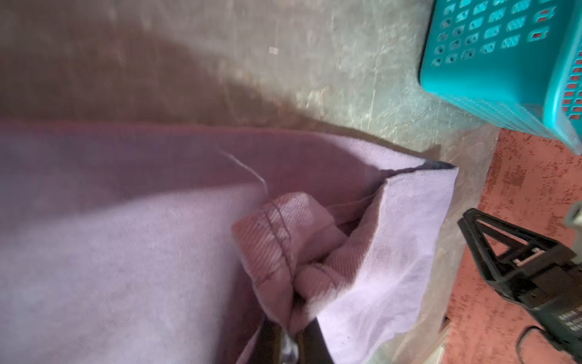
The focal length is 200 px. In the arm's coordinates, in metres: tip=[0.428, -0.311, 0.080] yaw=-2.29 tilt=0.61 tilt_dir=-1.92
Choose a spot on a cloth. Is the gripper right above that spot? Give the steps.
Cloth: at (126, 283)
Going straight down, the gripper lands at: (244, 238)
Error right in the picture ~ -0.064 m
Error up in the picture ~ 0.001 m
Picture right, in the arm's axes = (cos(yaw), sin(yaw)) = (cos(-2.29), sin(-2.29)) = (-0.659, -0.752)
Picture up, in the arm's axes = (-sin(yaw), cos(yaw)) = (0.752, -0.659)
Move = error right * picture right + error up * picture up = -0.064 * (-0.659, -0.752) + 0.001 * (0.752, -0.659) = (0.043, 0.047) m
Goal = tip + move = (0.428, -0.311) + (0.043, 0.047) = (0.471, -0.264) m
Length of the move = sqrt(0.043**2 + 0.047**2) = 0.064 m
Lined up (within 0.02 m)? 0.064 >= 0.02, so no
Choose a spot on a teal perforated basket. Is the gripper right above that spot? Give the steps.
Teal perforated basket: at (502, 62)
Going straight down, the gripper lands at: (244, 238)
Error right in the picture ~ 0.181 m
Error up in the picture ~ 0.113 m
Picture right, in the arm's axes = (cos(yaw), sin(yaw)) = (cos(-2.29), sin(-2.29)) = (-0.659, -0.752)
Picture up, in the arm's axes = (-sin(yaw), cos(yaw)) = (0.752, -0.659)
Move = error right * picture right + error up * picture up = 0.181 * (-0.659, -0.752) + 0.113 * (0.752, -0.659) = (-0.034, -0.211) m
Goal = tip + move = (0.428, -0.311) + (-0.034, -0.211) = (0.394, -0.522) m
Length of the move = sqrt((-0.034)**2 + (-0.211)**2) = 0.214 m
Lined up (within 0.02 m)? 0.214 >= 0.02, so no
